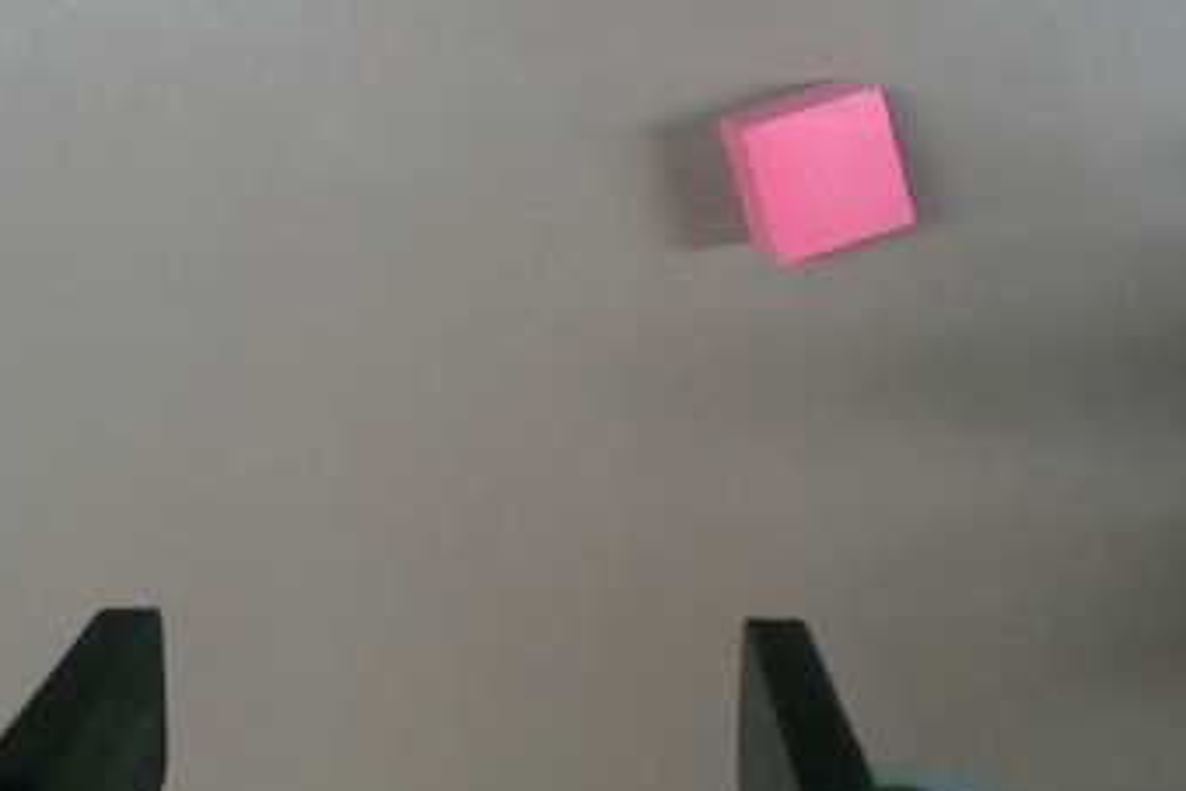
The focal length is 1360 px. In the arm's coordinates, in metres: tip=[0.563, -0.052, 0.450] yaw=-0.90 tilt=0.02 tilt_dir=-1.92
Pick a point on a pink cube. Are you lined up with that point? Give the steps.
Pink cube: at (820, 173)
Going straight down, the gripper lands at: (503, 241)
Error right in the picture ≈ 0.132 m
Error up in the picture ≈ 0.032 m
Picture right, in the arm's axes = (cos(yaw), sin(yaw)) = (cos(-0.90), sin(-0.90)) = (0.622, -0.783)
Picture up, in the arm's axes = (-sin(yaw), cos(yaw)) = (0.783, 0.622)
Move = error right · picture right + error up · picture up = 0.132 · (0.622, -0.783) + 0.032 · (0.783, 0.622) = (0.107, -0.083) m
Goal = tip + move = (0.563, -0.052) + (0.107, -0.083) = (0.670, -0.135) m
Distance to move = √(0.107² + (-0.083)²) = 0.135 m
Lined up (within 0.02 m)? 0.135 ≥ 0.02, so no
